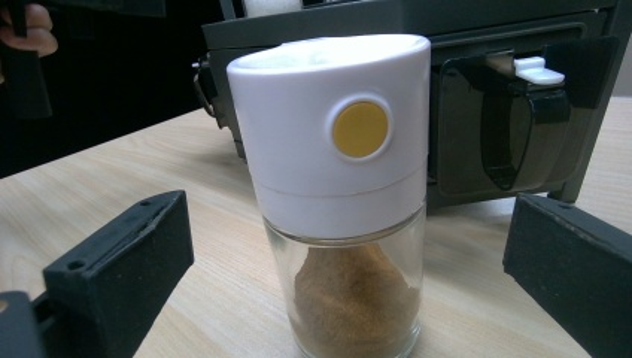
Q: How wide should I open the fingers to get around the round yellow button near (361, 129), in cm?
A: 1.4 cm
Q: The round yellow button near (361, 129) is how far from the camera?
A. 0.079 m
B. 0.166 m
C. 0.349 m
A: A
